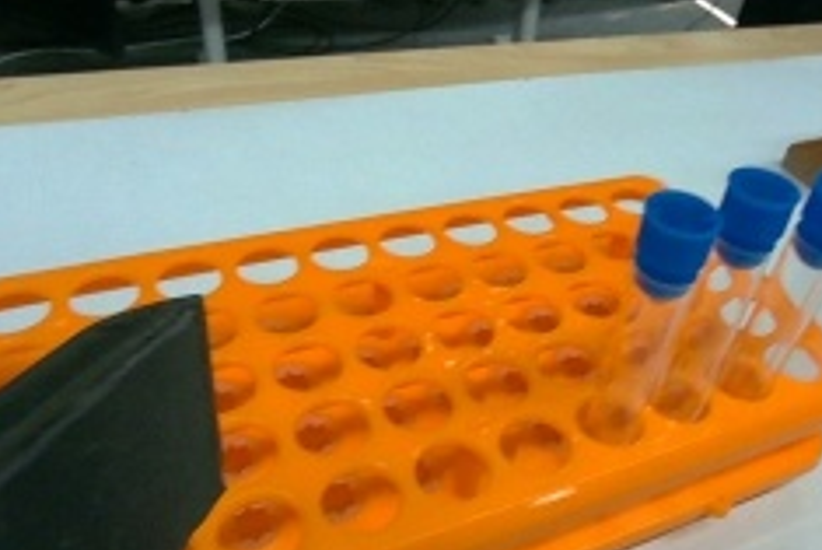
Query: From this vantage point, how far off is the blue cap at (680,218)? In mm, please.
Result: Depth: 160 mm.
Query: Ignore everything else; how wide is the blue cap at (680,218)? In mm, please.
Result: The blue cap at (680,218): about 15 mm.
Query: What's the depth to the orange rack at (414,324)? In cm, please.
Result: I'd estimate 21.8 cm.
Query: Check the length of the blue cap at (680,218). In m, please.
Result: around 0.022 m
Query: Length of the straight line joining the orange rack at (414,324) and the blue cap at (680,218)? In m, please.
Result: I get 0.090 m.
